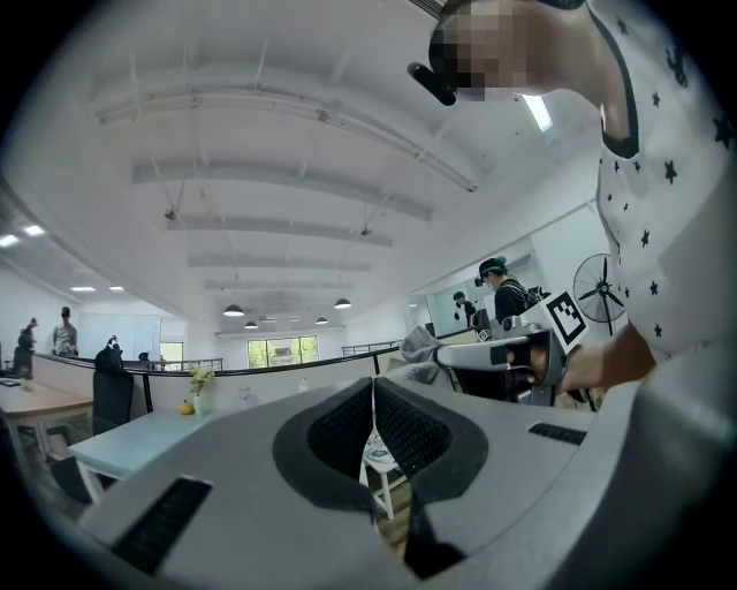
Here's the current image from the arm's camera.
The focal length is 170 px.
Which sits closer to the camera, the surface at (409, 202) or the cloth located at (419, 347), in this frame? The cloth located at (419, 347) is closest.
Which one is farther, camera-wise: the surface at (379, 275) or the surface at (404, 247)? The surface at (379, 275) sits farther back.
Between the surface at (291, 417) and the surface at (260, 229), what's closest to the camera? The surface at (291, 417) is in front.
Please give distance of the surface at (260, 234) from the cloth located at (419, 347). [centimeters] Looks like 438 centimeters.
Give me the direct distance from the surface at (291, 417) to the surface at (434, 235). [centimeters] Approximately 423 centimeters.
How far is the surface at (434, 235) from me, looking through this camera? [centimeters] Depth: 376 centimeters.
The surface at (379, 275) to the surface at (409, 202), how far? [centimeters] About 275 centimeters apart.
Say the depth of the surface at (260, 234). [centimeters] Close to 349 centimeters.
